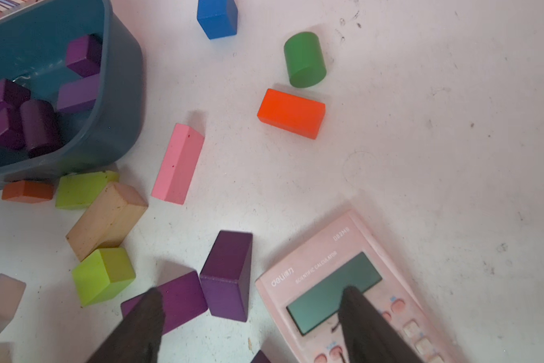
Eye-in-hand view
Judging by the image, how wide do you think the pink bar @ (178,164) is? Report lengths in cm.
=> 2.8
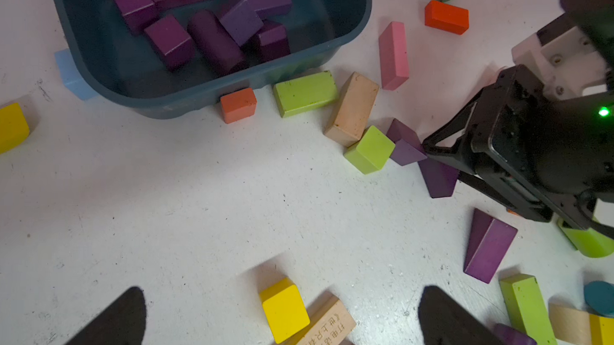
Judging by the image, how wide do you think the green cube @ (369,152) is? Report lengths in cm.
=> 3.8
